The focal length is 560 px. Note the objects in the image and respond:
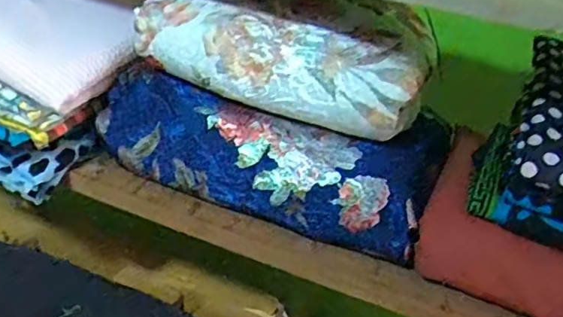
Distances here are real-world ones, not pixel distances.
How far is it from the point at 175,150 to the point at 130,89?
0.071 m

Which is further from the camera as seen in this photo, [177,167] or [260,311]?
[260,311]

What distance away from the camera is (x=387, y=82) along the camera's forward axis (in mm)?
404

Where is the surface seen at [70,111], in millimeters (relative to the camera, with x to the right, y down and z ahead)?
(-182, -41, 480)

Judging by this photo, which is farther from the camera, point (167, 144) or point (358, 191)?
point (167, 144)

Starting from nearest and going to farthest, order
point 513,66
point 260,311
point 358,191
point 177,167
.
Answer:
point 358,191 < point 177,167 < point 513,66 < point 260,311

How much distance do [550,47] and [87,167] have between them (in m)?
0.426

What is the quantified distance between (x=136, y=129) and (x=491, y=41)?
0.382 metres

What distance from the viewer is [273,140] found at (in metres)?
0.449

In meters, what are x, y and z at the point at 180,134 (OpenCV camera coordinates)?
(-0.084, -0.020, 0.466)

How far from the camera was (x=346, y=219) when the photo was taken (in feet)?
1.403

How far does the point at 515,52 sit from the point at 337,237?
0.844 ft

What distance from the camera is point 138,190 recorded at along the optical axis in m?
0.492

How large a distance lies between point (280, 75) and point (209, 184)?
0.365 feet

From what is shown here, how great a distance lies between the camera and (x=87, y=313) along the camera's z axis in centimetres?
63.9

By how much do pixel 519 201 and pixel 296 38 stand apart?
0.664ft

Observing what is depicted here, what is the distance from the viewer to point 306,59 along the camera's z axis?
1.375 ft

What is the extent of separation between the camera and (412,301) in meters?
0.418

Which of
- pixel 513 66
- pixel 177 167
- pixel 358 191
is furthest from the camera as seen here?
pixel 513 66

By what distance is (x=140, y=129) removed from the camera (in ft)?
1.562

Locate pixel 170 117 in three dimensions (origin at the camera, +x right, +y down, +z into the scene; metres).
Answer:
(-0.094, -0.035, 0.470)

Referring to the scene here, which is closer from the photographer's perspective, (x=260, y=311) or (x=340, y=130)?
(x=340, y=130)

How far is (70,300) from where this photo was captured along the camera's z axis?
65.8cm
